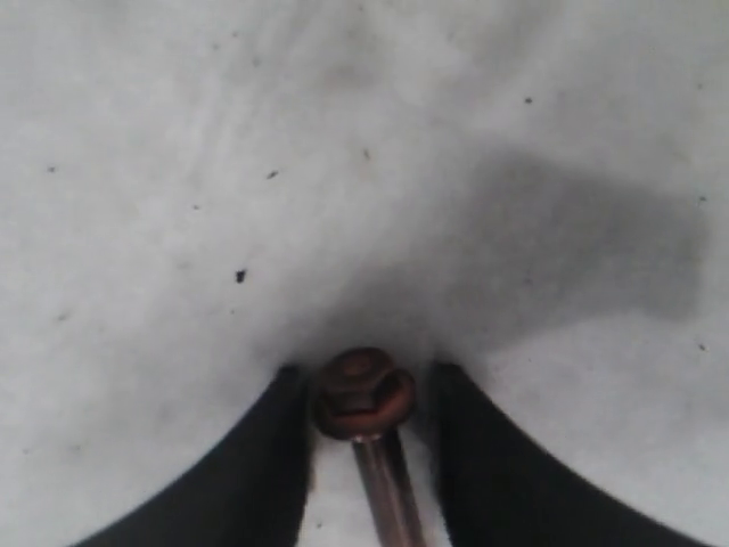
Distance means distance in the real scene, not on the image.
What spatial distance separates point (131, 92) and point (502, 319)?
0.263 feet

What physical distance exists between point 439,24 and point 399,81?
11 millimetres

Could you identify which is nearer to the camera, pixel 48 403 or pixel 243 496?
pixel 243 496

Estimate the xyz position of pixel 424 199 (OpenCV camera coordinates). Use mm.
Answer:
(11, -9, 104)

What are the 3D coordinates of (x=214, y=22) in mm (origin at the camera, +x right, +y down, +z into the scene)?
(-25, -37, 93)

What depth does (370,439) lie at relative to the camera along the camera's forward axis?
0.344 feet

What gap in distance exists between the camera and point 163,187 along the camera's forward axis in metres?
0.101

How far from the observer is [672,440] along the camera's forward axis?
12.4 centimetres

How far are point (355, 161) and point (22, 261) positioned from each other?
0.064m

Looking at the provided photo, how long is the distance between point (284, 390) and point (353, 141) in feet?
0.152

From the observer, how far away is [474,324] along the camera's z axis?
11.3 cm

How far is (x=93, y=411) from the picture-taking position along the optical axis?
0.115m

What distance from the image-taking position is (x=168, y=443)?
0.388 ft

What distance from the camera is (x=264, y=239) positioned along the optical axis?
0.105 meters

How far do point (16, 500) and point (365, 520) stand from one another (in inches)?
2.95

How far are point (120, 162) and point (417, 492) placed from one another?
0.300ft

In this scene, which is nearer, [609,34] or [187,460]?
[609,34]

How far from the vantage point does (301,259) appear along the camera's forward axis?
4.19 inches

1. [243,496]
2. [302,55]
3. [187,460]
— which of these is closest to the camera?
[243,496]

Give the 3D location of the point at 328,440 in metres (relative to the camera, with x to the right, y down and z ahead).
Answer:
(-0.008, 0.041, 0.120)

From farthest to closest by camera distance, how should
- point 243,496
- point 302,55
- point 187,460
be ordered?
1. point 187,460
2. point 302,55
3. point 243,496

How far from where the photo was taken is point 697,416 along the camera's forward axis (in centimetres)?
12.2
